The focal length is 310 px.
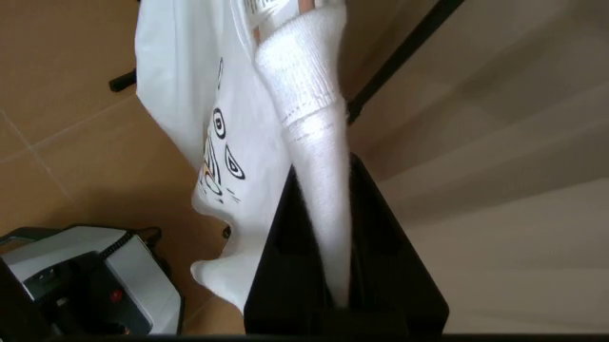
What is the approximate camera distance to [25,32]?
3.446 feet

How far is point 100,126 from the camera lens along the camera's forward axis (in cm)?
107.0

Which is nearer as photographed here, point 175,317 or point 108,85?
point 175,317

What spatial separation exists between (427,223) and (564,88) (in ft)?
1.822

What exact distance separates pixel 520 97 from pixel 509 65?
2.48 inches

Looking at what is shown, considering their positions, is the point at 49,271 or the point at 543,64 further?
the point at 49,271

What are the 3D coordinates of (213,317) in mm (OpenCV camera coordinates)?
(-302, 506, 1045)

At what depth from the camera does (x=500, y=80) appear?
0.549m

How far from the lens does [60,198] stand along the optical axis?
0.975 meters

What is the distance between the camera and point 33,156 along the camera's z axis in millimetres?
975

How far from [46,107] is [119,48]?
13.23 inches

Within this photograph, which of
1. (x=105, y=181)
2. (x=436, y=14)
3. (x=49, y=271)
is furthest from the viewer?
(x=105, y=181)

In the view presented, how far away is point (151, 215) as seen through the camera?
3.469 ft

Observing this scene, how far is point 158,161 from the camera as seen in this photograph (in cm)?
111.2

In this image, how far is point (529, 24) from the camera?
46.1 centimetres

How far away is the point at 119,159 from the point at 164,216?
0.256m

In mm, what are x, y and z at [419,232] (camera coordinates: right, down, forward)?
(383, 200, 990)

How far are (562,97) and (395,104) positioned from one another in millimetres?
355

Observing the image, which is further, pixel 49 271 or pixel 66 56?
pixel 66 56

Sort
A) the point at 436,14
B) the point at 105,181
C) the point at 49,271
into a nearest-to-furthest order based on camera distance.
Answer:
the point at 436,14, the point at 49,271, the point at 105,181

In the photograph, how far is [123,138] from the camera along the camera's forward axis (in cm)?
109.0

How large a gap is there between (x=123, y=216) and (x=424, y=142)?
0.980 m

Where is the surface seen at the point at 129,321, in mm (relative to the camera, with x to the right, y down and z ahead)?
(-443, 390, 779)
